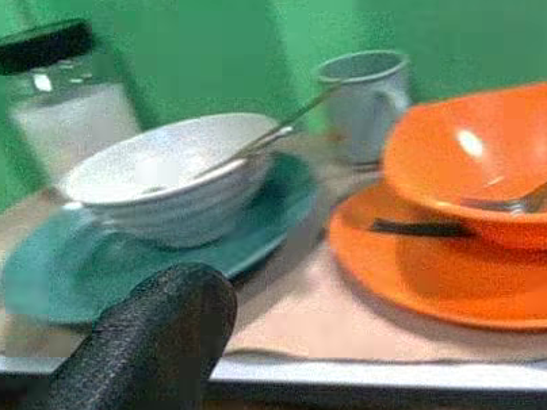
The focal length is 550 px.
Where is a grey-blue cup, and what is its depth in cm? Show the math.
Pixel: (366, 102)
Endpoints: (324, 115), (411, 99)
Span in the image = sqrt((411 - 324)^2 + (115 - 99)^2) = 88 px
True span: about 7.3 cm
Distance from the camera = focal length * true span / span in the image = 550 * 7.3 / 88 = 45.6 cm
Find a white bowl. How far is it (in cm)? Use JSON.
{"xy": [169, 175], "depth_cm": 43.8}
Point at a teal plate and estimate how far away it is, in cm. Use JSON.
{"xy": [53, 280], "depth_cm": 37.7}
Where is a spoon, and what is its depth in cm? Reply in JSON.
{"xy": [270, 135], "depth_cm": 37.5}
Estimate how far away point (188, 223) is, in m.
0.352
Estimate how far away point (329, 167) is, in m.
0.474
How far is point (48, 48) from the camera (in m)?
0.478
